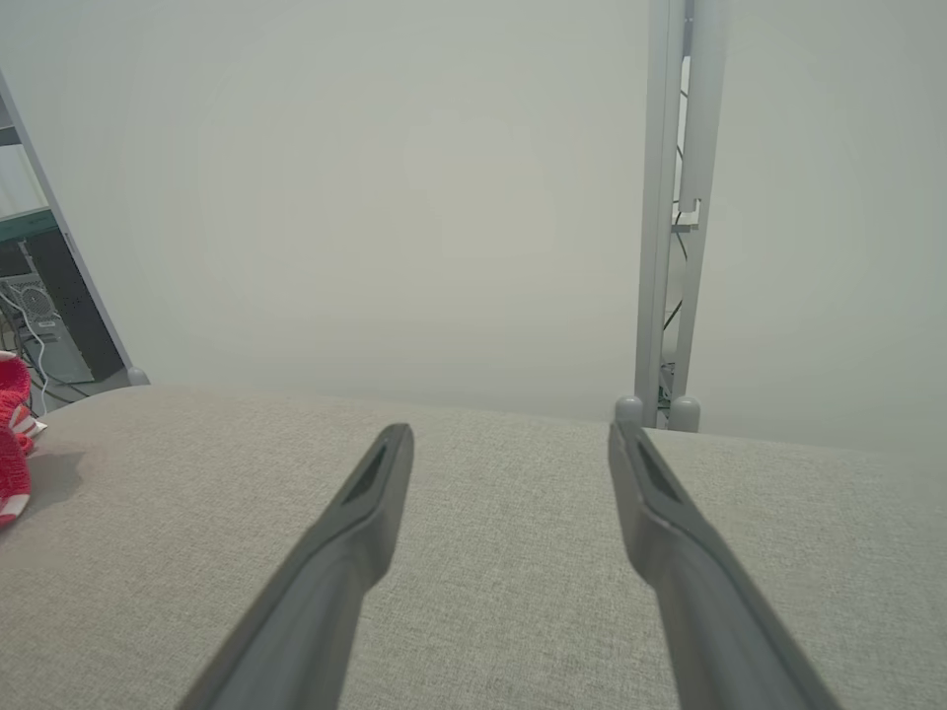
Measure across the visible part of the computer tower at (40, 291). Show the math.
Real span: about 40.5 cm
Opposite edges: (15, 239), (84, 382)
Span in pixels = sqrt((84 - 15)^2 + (382 - 239)^2) = 159 px
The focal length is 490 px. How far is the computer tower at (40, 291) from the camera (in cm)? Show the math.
Distance = focal length * real span / span in pixels = 490 * 40.5 / 159 = 124.8 cm
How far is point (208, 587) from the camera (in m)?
0.27
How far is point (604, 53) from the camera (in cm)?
52.0
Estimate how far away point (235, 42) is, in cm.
61.6
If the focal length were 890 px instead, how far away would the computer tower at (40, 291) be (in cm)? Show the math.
Distance = focal length * real span / span in pixels = 890 * 40.5 / 159 = 226.7 cm
